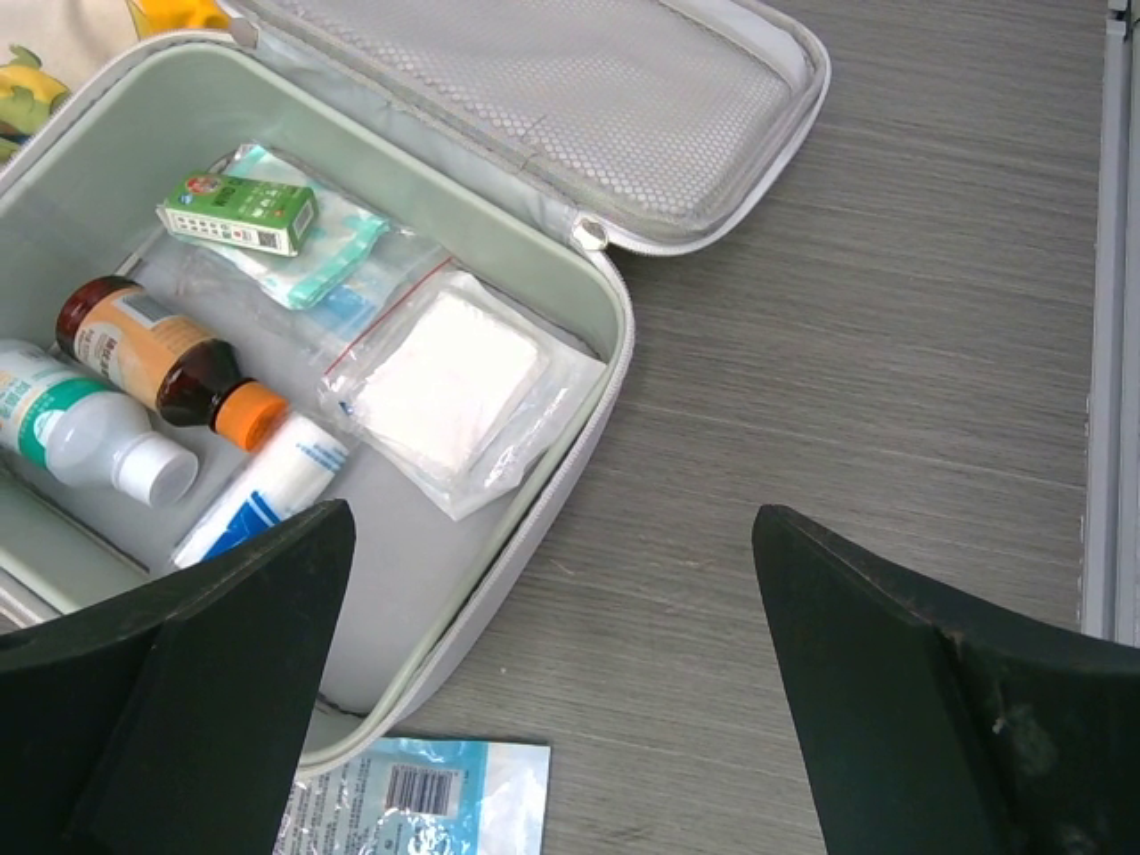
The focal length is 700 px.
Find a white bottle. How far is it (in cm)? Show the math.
Position in the image: (84, 431)
Endpoints: (59, 480), (109, 388)
Size in pixels = sqrt((109 - 59)^2 + (480 - 388)^2) = 105 px
Physical size: about 4.4 cm
Depth = focal length * physical size / size in pixels = 700 * 4.4 / 105 = 29.3 cm
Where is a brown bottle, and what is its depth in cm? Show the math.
Position in the image: (148, 348)
Endpoints: (72, 297), (271, 432)
Size in pixels = sqrt((271 - 72)^2 + (432 - 297)^2) = 240 px
Physical size: about 10.4 cm
Depth = focal length * physical size / size in pixels = 700 * 10.4 / 240 = 30.3 cm
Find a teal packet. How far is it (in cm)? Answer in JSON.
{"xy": [414, 797], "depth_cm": 29.4}
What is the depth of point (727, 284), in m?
0.36
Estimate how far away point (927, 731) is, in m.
0.08
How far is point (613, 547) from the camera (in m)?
0.33
